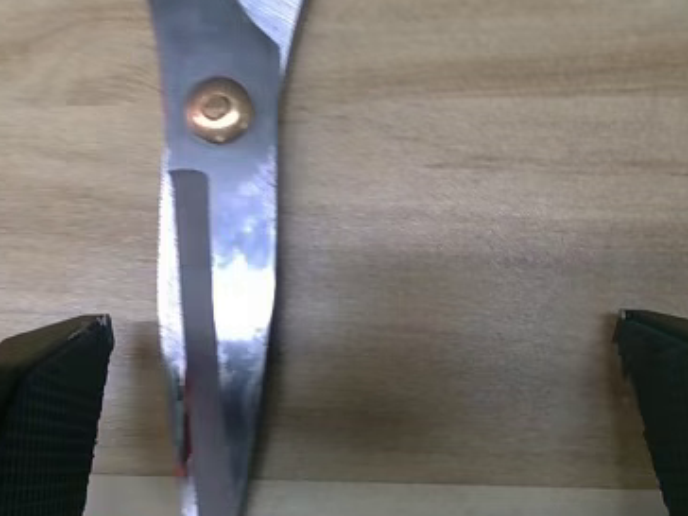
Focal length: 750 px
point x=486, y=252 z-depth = 4 inches.
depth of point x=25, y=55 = 5 inches.
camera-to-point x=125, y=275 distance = 5 inches.
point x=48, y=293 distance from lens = 5 inches.
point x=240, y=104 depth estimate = 4 inches.
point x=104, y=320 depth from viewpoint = 4 inches.
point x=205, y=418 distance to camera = 4 inches.
